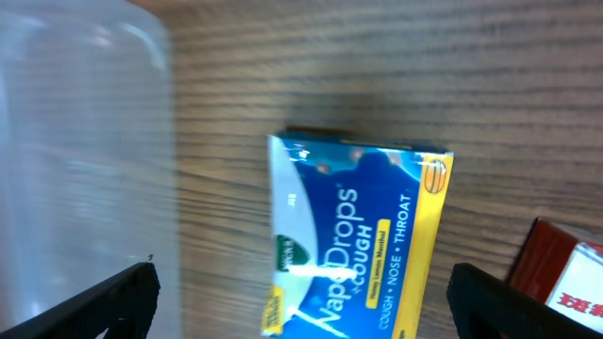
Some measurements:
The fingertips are 84 millimeters off the work surface.
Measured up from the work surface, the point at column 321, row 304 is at 50 millimeters.
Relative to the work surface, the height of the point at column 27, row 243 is 0 millimeters.
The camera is 167 millimeters above the work surface.
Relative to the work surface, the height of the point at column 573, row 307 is 33 millimeters.
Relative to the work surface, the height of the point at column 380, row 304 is 49 millimeters.
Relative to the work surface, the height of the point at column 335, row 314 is 50 millimeters.
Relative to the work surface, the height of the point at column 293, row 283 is 50 millimeters.
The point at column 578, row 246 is 30 millimeters above the work surface.
